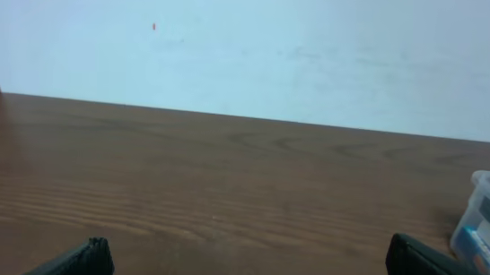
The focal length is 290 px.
Query: Please estimate how far the container seen at column 488, row 242 lies ahead of the gripper tips along its pointing axis. Give it in centimetres.
Result: 15.4
Query: Find the left/right offset of the container seen at column 488, row 242 relative to the tips of the gripper. Give it in centimetres.
Result: right 25.4
